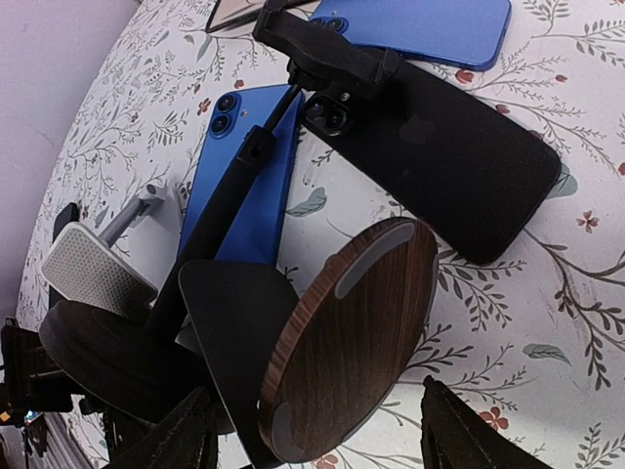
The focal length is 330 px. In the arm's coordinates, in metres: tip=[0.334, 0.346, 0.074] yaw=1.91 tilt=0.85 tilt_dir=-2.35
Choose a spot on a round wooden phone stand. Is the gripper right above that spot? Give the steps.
Round wooden phone stand: pixel (353, 331)
Going straight down, the gripper lands at: (318, 403)
Offset right in the picture ≈ 0.014 m
Offset up in the picture ≈ 0.023 m
Picture right, in the arm's axes = (cos(yaw), sin(yaw)) = (cos(1.91), sin(1.91)) = (-0.333, 0.943)
Picture up, in the arm's axes = (-sin(yaw), cos(yaw)) = (-0.943, -0.333)
Move = offset right * picture right + offset up * picture up = 0.014 * (-0.333, 0.943) + 0.023 * (-0.943, -0.333) = (-0.026, 0.006) m
New position = tip + move = (0.334, 0.346) + (-0.026, 0.006) = (0.308, 0.352) m
Distance to move = sqrt((-0.026)^2 + 0.006^2) = 0.027 m
Lined up (within 0.02 m)? 0.027 >= 0.02, so no
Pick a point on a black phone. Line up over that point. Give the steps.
Black phone: pixel (463, 166)
Going straight down, the gripper lands at: (318, 403)
Offset right in the picture ≈ 0.053 m
Offset up in the picture ≈ 0.096 m
Picture right, in the arm's axes = (cos(yaw), sin(yaw)) = (cos(1.91), sin(1.91)) = (-0.333, 0.943)
Picture up, in the arm's axes = (-sin(yaw), cos(yaw)) = (-0.943, -0.333)
Move = offset right * picture right + offset up * picture up = 0.053 * (-0.333, 0.943) + 0.096 * (-0.943, -0.333) = (-0.108, 0.018) m
New position = tip + move = (0.334, 0.346) + (-0.108, 0.018) = (0.226, 0.364) m
Distance to move = sqrt((-0.108)^2 + 0.018^2) = 0.109 m
Already lined up (within 0.02 m)? 0.109 >= 0.02, so no
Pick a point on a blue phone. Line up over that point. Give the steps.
Blue phone: pixel (252, 239)
Going straight down, the gripper lands at: (318, 403)
Offset right in the picture ≈ -0.067 m
Offset up in the picture ≈ 0.077 m
Picture right, in the arm's axes = (cos(yaw), sin(yaw)) = (cos(1.91), sin(1.91)) = (-0.333, 0.943)
Picture up, in the arm's axes = (-sin(yaw), cos(yaw)) = (-0.943, -0.333)
Move = offset right * picture right + offset up * picture up = -0.067 * (-0.333, 0.943) + 0.077 * (-0.943, -0.333) = (-0.050, -0.089) m
New position = tip + move = (0.334, 0.346) + (-0.050, -0.089) = (0.284, 0.257) m
Distance to move = sqrt((-0.050)^2 + (-0.089)^2) = 0.102 m
Already lined up (within 0.02 m)? 0.102 >= 0.02, so no
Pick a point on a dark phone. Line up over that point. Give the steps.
Dark phone: pixel (65, 214)
Going straight down, the gripper lands at: (318, 403)
Offset right in the picture ≈ -0.378 m
Offset up in the picture ≈ 0.155 m
Picture right, in the arm's axes = (cos(yaw), sin(yaw)) = (cos(1.91), sin(1.91)) = (-0.333, 0.943)
Picture up, in the arm's axes = (-sin(yaw), cos(yaw)) = (-0.943, -0.333)
Move = offset right * picture right + offset up * picture up = -0.378 * (-0.333, 0.943) + 0.155 * (-0.943, -0.333) = (-0.020, -0.408) m
New position = tip + move = (0.334, 0.346) + (-0.020, -0.408) = (0.314, -0.062) m
Distance to move = sqrt((-0.020)^2 + (-0.408)^2) = 0.408 m
Already lined up (within 0.02 m)? 0.408 >= 0.02, so no
